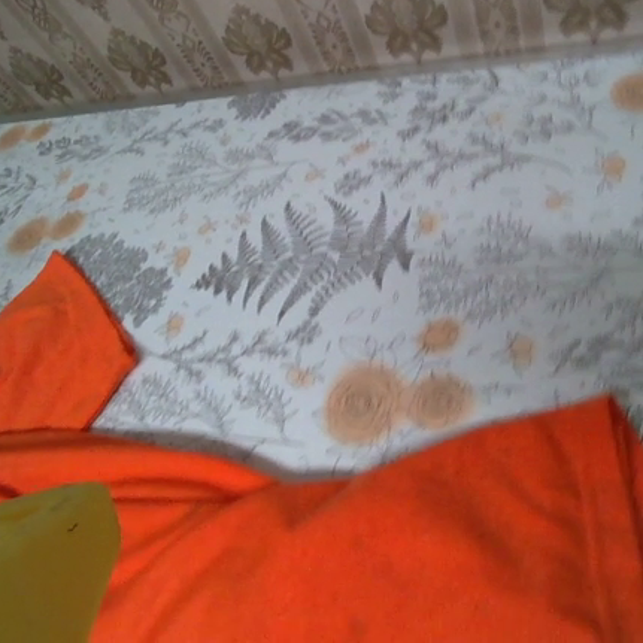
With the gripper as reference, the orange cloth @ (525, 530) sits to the right.
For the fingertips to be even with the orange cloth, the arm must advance 10.3 cm.
